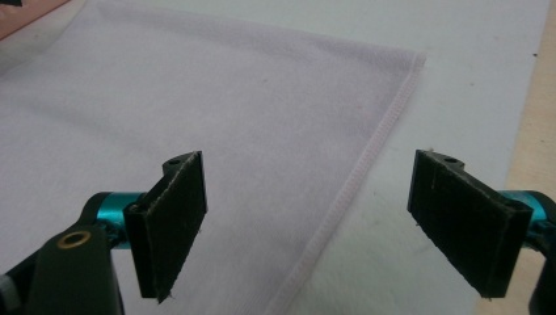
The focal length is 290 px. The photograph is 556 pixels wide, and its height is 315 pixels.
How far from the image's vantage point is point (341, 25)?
242 millimetres

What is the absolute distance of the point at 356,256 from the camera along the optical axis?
13.0 centimetres

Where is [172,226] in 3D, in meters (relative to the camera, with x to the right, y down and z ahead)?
(-0.029, 0.019, 0.077)

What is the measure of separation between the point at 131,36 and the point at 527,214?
35.0 centimetres

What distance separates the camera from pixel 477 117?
0.164m

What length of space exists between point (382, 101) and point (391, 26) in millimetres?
87

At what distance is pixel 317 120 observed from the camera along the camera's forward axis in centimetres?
18.3

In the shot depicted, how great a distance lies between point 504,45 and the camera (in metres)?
0.194

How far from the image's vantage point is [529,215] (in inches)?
2.45

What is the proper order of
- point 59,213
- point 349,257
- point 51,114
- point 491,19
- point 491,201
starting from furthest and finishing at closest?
point 51,114 → point 491,19 → point 59,213 → point 349,257 → point 491,201

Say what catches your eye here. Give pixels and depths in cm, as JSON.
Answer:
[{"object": "towel", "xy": [196, 97], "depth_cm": 21.9}]

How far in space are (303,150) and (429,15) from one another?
0.166 meters

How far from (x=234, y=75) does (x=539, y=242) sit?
20.5 centimetres

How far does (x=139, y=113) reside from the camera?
0.220m

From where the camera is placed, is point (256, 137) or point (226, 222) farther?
point (256, 137)

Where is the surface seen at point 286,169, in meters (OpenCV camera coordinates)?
(0.005, 0.007, 0.165)

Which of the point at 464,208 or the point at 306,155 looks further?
the point at 306,155

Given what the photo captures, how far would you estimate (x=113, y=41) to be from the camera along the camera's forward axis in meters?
0.302
